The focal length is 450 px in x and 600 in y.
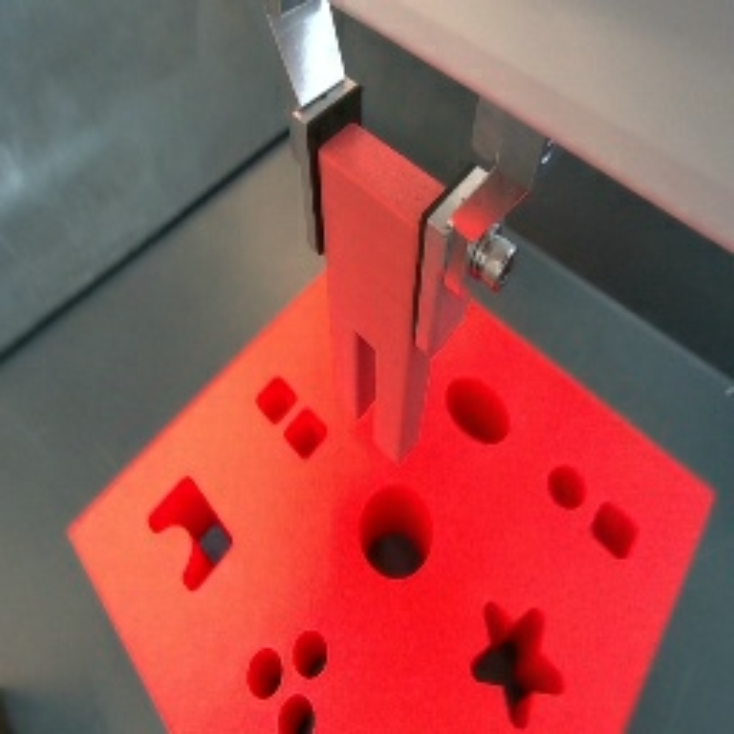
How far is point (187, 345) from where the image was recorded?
335 mm

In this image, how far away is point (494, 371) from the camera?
25.3cm

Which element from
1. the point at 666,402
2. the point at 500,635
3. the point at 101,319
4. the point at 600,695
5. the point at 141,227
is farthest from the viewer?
the point at 141,227

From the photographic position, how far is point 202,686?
0.616 ft

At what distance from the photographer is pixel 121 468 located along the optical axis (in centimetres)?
29.1

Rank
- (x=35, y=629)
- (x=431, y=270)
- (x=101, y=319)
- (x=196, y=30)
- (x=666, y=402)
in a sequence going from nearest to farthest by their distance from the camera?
(x=431, y=270)
(x=35, y=629)
(x=666, y=402)
(x=101, y=319)
(x=196, y=30)

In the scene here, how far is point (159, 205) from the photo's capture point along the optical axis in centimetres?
38.9

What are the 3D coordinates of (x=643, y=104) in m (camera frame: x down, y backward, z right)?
(-0.028, -0.063, 0.040)

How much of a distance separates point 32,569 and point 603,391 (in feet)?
1.220

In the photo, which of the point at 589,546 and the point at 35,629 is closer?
the point at 589,546

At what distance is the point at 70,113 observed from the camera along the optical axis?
0.360 metres

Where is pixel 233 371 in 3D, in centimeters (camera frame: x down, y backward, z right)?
(0.2, -26.1, -7.3)

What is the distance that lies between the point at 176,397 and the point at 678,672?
322mm

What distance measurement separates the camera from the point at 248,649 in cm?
19.4

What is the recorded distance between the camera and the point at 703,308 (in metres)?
0.293

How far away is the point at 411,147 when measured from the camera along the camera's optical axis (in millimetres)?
409

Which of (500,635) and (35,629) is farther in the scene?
(35,629)

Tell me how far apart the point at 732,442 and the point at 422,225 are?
0.286 meters

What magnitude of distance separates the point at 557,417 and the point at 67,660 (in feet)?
0.929

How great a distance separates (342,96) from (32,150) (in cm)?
33.8

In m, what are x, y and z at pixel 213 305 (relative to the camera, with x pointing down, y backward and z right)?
(-0.036, -0.352, -0.114)

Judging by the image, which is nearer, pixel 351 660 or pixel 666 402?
pixel 351 660

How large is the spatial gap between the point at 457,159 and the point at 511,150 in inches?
11.75
